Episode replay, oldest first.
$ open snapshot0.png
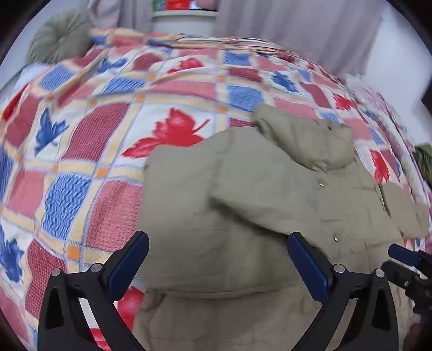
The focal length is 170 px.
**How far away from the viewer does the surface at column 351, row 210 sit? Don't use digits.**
two hundred thirty millimetres

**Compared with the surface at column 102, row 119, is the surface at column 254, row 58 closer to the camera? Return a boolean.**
false

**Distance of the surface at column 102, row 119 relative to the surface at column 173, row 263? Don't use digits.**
two hundred ninety-two millimetres

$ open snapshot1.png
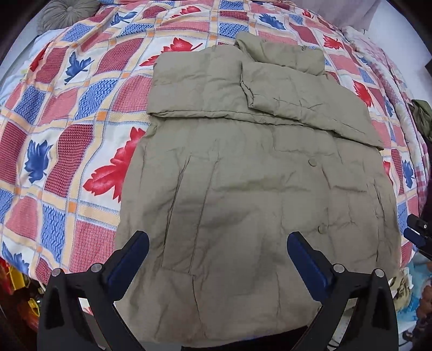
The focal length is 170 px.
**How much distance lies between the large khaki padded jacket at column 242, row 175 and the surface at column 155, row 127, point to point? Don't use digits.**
one hundred fifty millimetres

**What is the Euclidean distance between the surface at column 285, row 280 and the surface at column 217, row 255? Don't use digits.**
ninety-four millimetres

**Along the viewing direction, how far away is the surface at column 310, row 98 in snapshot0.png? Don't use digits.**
four hundred thirty millimetres

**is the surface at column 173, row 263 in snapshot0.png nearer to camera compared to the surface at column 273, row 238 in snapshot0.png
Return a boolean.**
true

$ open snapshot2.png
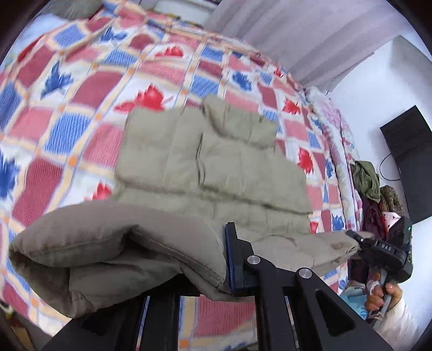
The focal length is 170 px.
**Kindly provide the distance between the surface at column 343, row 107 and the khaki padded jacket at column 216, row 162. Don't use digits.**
one thousand three hundred twenty-eight millimetres

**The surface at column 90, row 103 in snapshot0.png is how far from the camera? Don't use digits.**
two hundred sixty millimetres

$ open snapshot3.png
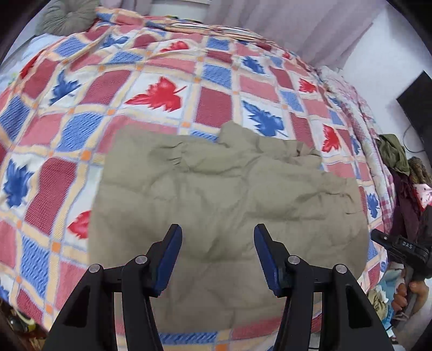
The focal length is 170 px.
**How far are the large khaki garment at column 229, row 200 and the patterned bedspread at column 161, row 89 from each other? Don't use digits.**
three hundred thirty-six millimetres

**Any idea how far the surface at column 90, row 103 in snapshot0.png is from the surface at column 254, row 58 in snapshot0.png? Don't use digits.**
five hundred fifty-nine millimetres

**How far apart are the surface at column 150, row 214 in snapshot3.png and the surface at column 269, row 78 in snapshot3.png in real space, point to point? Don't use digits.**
six hundred thirty-seven millimetres

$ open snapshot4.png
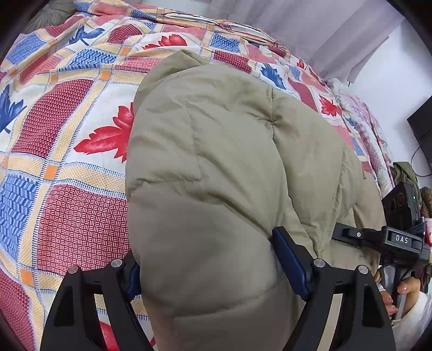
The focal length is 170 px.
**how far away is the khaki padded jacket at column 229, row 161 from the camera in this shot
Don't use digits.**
eighty-six millimetres

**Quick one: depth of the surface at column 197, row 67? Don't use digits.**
one hundred twelve millimetres

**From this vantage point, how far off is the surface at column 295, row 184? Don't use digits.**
one hundred three millimetres

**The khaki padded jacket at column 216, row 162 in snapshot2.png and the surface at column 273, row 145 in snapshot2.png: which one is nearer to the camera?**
the khaki padded jacket at column 216, row 162 in snapshot2.png

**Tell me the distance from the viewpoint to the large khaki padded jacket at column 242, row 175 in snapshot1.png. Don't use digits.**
two hundred fourteen millimetres

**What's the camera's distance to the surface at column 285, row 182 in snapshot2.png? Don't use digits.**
four hundred forty-two millimetres

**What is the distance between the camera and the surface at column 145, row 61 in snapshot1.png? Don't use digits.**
two hundred eighty-six millimetres

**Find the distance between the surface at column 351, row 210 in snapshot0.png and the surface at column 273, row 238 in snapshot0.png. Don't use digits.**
one hundred ninety-three millimetres

